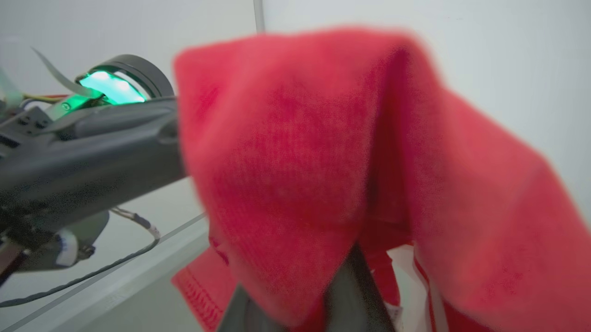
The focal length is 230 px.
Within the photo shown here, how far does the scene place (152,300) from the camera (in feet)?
1.971
